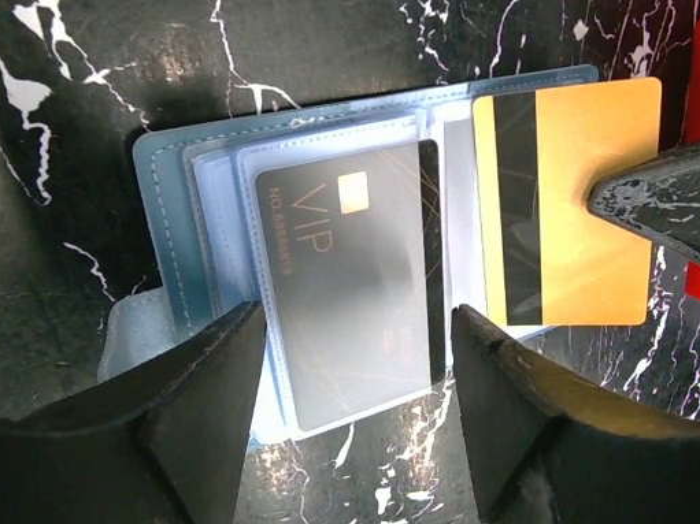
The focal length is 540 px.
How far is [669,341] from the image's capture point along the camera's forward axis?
11.38 inches

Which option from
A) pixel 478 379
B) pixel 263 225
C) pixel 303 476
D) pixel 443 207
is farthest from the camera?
pixel 303 476

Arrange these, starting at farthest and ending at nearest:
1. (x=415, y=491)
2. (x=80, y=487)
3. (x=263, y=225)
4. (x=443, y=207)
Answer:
(x=415, y=491) → (x=443, y=207) → (x=263, y=225) → (x=80, y=487)

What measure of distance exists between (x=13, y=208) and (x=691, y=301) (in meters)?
0.311

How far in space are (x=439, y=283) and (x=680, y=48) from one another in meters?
0.143

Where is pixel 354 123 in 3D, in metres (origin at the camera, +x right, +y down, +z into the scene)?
(0.001, -0.038, 0.145)

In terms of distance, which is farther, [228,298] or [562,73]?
[562,73]

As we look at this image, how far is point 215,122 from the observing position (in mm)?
135

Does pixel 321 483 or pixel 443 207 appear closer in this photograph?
pixel 443 207

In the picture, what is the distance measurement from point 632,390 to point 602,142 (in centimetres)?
18.5

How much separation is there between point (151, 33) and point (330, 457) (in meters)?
0.152

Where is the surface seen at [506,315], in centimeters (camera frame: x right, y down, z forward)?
(5.8, 2.0, 19.6)

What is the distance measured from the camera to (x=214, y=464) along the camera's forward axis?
10.3 centimetres

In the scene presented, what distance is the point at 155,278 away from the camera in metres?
0.143

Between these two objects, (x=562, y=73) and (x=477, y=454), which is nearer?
(x=477, y=454)

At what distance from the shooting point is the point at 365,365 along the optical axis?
0.174 metres

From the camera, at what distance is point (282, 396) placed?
6.61 inches

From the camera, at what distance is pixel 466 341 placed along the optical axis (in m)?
0.128

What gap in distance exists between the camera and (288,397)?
0.169m

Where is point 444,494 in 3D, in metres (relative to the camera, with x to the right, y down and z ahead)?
(0.043, 0.105, 0.242)

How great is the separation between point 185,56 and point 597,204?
127mm

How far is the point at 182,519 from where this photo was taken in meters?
0.086

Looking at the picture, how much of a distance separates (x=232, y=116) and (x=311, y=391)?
8.7 cm
